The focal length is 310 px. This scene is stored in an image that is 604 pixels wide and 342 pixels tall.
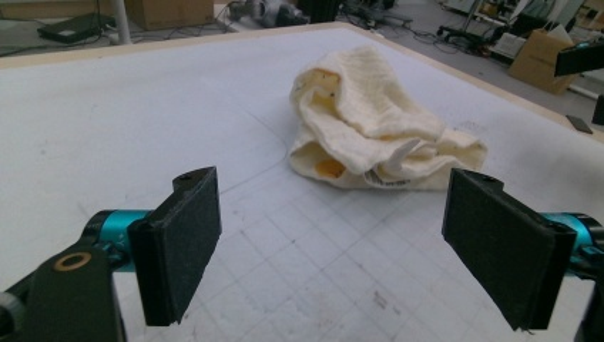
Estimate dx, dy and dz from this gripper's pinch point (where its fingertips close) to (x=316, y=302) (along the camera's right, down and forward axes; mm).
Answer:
(-2, 59, 43)

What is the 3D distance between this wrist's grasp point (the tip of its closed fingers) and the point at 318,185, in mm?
109

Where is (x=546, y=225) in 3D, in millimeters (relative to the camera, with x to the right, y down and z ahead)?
(51, 11, 64)

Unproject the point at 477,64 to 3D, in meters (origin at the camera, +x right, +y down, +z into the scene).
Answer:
(1.637, -0.991, 2.863)

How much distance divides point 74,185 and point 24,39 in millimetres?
2171

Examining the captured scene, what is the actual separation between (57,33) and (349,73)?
2.129 metres

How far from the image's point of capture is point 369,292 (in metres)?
0.165

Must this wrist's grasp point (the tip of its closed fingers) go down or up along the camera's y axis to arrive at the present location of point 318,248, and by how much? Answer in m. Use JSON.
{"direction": "down", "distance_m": 0.038}

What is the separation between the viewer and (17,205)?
0.554 ft

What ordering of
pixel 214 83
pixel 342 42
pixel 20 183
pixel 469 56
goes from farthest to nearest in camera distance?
pixel 469 56 → pixel 342 42 → pixel 214 83 → pixel 20 183

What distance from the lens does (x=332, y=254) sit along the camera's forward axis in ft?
0.591

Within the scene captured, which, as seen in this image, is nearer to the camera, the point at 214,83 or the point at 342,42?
the point at 214,83

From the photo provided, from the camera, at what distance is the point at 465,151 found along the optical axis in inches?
9.83

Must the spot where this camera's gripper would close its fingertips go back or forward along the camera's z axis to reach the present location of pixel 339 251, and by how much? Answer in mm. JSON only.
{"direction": "forward", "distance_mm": 69}

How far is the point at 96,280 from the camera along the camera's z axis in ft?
0.183

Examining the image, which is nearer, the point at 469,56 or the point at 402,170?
the point at 402,170

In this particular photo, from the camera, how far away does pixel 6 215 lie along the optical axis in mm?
164

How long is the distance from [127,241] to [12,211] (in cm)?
14.7

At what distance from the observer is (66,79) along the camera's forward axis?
27.3 cm

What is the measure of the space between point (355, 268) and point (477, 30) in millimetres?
4205

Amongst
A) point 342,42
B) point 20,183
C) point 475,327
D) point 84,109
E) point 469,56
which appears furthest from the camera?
point 469,56

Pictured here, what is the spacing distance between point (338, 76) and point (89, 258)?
0.216 meters

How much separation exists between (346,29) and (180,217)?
1.816ft

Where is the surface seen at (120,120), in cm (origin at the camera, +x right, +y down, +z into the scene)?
(-14.3, -4.0, 24.2)

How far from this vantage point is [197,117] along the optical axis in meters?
0.261

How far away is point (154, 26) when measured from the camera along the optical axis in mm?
2093

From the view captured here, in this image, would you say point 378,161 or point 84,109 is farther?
point 84,109
